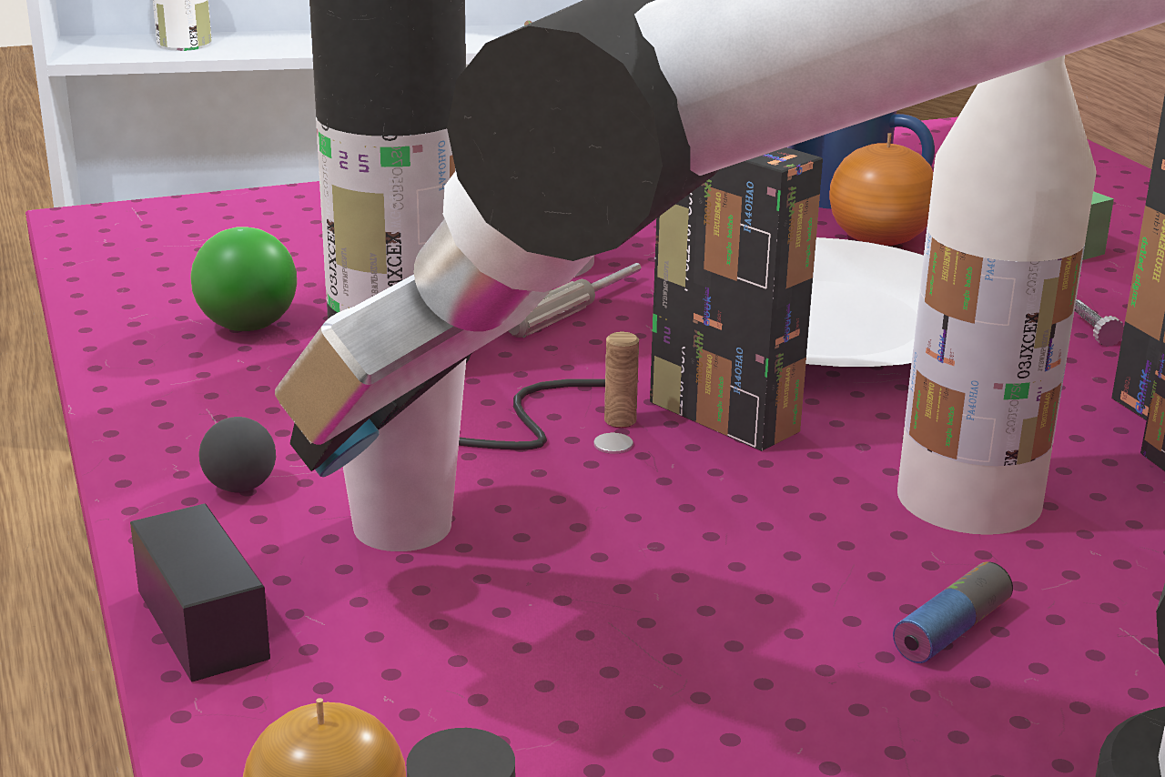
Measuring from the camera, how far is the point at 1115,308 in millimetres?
1108

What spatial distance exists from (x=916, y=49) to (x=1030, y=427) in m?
0.364

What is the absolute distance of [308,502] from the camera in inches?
33.68

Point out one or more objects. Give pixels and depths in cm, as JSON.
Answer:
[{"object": "box", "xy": [200, 591], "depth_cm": 70.6}, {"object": "screwdriver", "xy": [567, 302], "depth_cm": 106.9}]

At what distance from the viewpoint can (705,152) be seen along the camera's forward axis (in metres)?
0.532

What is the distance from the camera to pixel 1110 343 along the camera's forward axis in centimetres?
105.0

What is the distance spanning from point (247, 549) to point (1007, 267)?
0.396m

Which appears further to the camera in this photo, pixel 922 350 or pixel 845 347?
pixel 845 347

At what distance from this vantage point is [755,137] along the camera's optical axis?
526mm

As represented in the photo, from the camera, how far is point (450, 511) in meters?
0.824

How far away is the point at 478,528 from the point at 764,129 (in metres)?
0.366

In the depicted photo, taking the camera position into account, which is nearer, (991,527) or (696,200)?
(991,527)

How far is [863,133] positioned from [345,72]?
493 mm

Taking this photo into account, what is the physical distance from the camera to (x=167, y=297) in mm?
1100

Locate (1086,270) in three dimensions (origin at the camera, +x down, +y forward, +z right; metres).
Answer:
(-0.085, 1.171, 0.362)

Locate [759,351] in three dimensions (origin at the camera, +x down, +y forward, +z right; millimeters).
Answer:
(-20, 892, 97)

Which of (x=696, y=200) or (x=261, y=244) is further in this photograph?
(x=261, y=244)

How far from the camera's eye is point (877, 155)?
1.177 m
